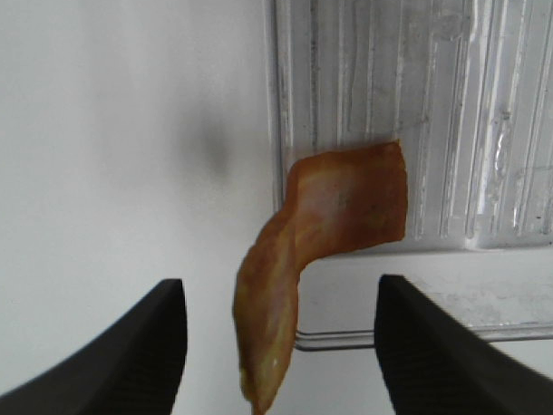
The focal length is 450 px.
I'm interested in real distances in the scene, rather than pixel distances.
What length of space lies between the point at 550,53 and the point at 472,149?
0.145 ft

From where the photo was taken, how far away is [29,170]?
178 millimetres

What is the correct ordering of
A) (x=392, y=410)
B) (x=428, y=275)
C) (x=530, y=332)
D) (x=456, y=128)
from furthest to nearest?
1. (x=392, y=410)
2. (x=428, y=275)
3. (x=456, y=128)
4. (x=530, y=332)

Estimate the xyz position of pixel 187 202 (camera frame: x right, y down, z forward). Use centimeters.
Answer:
(-3.7, -0.2, 18.5)

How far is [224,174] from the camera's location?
181mm

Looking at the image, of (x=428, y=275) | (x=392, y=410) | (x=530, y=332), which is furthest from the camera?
(x=392, y=410)

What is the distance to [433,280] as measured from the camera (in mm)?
203

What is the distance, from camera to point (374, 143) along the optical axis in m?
0.179

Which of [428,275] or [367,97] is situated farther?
[428,275]

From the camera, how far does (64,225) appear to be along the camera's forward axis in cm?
18.7

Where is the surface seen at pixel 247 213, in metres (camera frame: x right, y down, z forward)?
(-0.012, 0.002, 0.188)

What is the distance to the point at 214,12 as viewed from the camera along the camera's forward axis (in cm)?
15.9

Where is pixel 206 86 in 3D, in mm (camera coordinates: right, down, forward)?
(-27, -46, 168)

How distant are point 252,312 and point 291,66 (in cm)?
10.2

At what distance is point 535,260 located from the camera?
0.660 feet

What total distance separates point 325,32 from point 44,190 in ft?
0.414

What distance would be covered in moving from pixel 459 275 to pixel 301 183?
88mm

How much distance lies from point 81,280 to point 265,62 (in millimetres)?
121

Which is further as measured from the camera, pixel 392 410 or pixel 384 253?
pixel 392 410

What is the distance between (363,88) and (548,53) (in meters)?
0.070

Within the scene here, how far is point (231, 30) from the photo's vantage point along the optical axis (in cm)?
16.1

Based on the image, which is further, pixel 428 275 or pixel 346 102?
pixel 428 275

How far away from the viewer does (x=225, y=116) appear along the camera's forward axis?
0.566 ft
